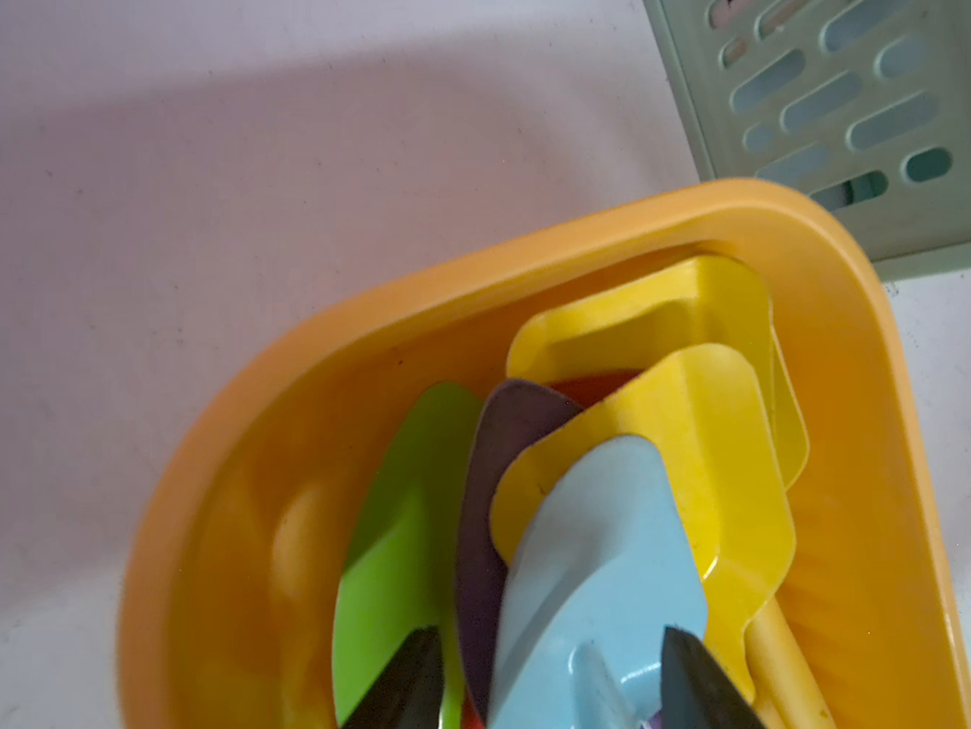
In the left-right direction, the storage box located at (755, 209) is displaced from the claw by 4.4 centimetres right.
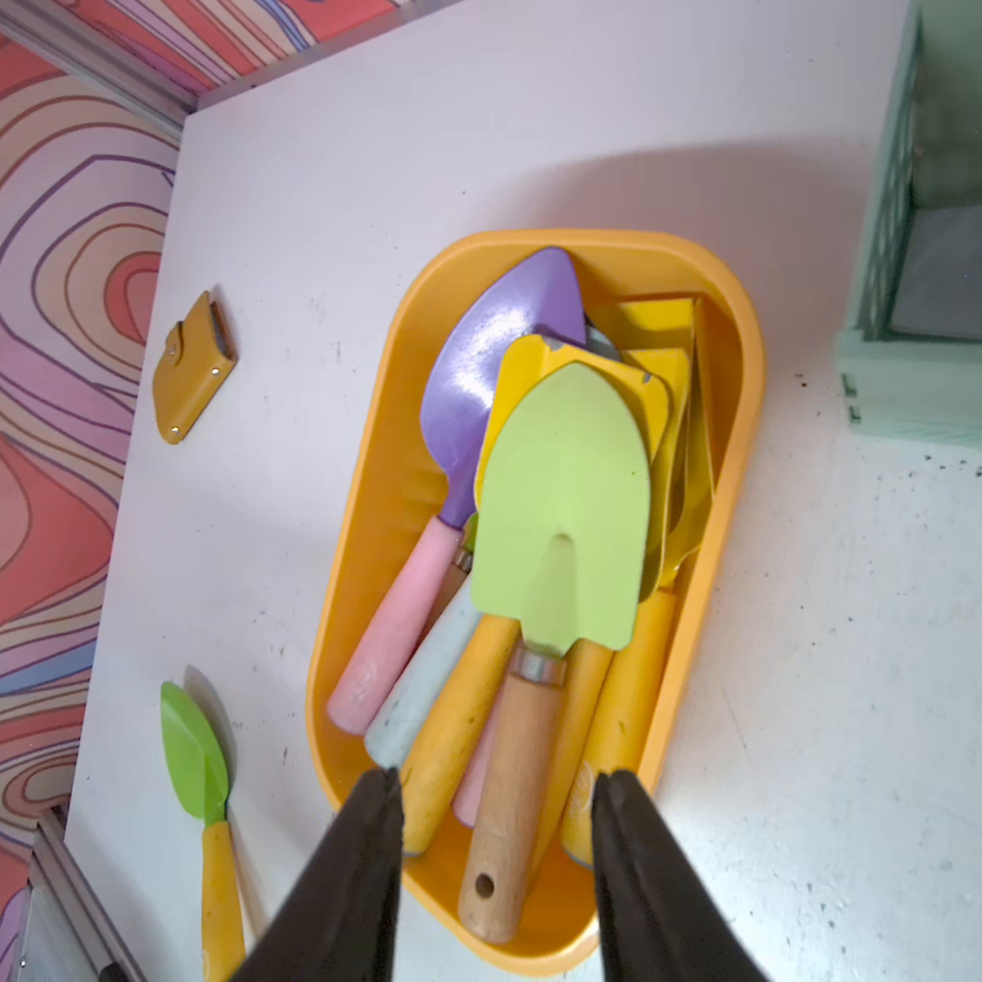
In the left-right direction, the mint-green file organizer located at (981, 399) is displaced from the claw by 11.8 centimetres right.
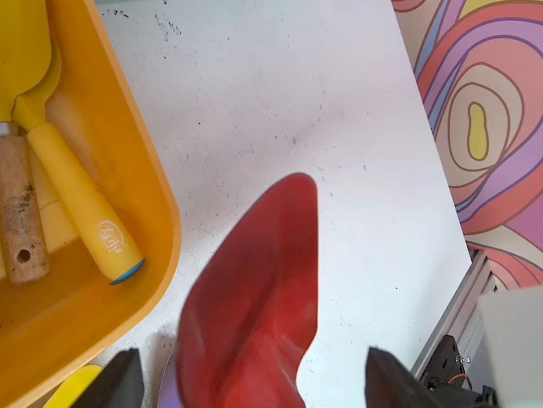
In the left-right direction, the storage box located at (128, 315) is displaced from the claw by 6.8 centimetres left.
